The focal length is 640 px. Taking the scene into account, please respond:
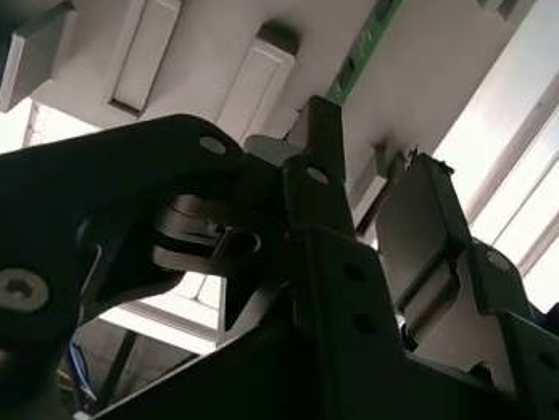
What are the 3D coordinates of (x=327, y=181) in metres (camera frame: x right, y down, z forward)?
(0.009, -0.006, 0.121)

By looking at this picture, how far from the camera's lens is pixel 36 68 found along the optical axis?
249 millimetres

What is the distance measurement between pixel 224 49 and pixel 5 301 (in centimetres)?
20.0

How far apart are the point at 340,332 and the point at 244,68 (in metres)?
0.188

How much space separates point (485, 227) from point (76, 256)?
0.251 meters

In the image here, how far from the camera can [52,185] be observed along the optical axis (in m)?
0.090

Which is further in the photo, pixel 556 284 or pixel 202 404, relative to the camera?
pixel 556 284

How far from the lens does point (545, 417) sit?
0.263 feet

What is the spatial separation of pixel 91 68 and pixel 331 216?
0.629 ft

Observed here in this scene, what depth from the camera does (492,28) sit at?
0.241 metres

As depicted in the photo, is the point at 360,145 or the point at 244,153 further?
the point at 360,145

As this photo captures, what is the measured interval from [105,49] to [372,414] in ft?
0.746

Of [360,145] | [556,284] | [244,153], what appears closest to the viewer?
[244,153]

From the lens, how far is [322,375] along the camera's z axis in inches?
2.91

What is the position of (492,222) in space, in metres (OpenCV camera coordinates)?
(0.101, 0.006, 0.298)

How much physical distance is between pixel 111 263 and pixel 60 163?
1.7cm

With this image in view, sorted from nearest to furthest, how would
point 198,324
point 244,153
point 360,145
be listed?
point 244,153 → point 360,145 → point 198,324

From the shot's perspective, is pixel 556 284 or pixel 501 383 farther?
pixel 556 284

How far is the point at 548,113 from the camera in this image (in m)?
0.264

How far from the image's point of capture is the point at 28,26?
232 millimetres

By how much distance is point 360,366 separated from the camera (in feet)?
0.250

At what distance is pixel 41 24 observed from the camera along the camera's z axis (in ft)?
0.782

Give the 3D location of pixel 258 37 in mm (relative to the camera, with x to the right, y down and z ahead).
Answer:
(-8, -67, 247)
